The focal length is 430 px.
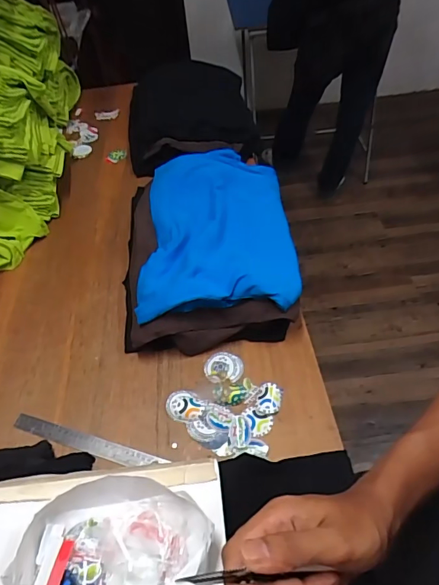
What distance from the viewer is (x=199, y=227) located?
0.957 m

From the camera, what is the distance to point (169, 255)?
0.887 metres

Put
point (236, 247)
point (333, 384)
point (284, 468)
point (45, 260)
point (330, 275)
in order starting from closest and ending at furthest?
point (284, 468) → point (236, 247) → point (45, 260) → point (333, 384) → point (330, 275)

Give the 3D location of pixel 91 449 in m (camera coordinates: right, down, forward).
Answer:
(-0.215, 0.264, 0.721)

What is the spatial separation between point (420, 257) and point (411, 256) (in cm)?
4.6

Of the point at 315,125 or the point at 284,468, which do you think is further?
the point at 315,125

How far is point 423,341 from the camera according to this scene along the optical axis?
176.5 centimetres

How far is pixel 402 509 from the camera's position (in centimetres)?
32.8

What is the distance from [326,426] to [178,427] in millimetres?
255

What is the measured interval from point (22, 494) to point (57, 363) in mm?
339

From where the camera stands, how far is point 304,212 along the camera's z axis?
228.1 cm

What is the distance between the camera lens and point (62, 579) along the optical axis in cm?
45.3

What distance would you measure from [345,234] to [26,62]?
1.576 m

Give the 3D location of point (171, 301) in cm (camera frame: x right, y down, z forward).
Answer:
(-8.7, 1.6, 77.4)

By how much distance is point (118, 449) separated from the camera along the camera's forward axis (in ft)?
2.362

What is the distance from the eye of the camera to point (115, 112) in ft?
4.568

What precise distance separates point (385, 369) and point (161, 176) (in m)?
1.169

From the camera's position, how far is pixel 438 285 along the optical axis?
1.957 meters

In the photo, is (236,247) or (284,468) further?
(236,247)

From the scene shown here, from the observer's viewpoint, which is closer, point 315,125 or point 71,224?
point 71,224

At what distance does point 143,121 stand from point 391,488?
1.140 metres

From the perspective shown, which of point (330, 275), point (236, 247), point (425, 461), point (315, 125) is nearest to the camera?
point (425, 461)

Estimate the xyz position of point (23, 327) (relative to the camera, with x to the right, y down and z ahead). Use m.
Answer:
(-0.407, 0.073, 0.887)
